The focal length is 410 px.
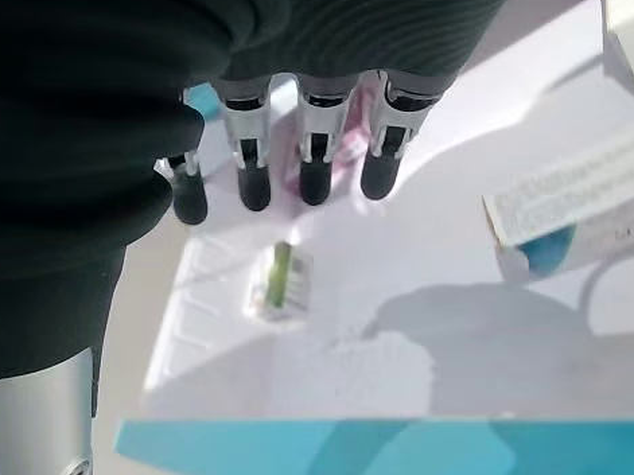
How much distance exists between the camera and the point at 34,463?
0.058m

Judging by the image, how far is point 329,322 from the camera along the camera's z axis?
1.081 ft

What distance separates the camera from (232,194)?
384mm

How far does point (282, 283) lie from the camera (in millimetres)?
351

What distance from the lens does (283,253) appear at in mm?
356

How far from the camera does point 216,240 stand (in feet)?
1.183

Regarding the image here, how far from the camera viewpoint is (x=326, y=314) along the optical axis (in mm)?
335

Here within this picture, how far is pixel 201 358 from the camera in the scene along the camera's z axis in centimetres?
31.8

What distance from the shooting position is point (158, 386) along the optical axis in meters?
0.289
